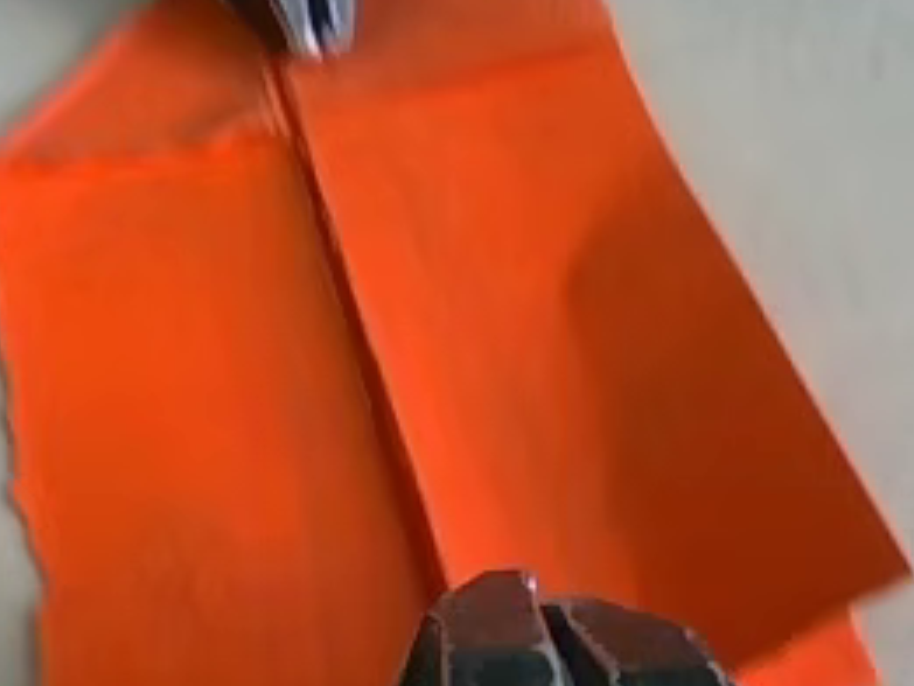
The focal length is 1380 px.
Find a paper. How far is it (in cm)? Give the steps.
Pixel: (365, 330)
Edges: (16, 485), (672, 168)
Span in the image = √((672 − 16)² + (485 − 168)²) = 729 px
Physical span ≈ 7.3 cm
Distance = focal length × physical span ÷ span in the image = 1380 × 7.3 ÷ 729 = 13.8 cm
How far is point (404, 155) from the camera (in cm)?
14.5
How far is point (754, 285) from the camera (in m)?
0.136
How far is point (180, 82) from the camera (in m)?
0.147
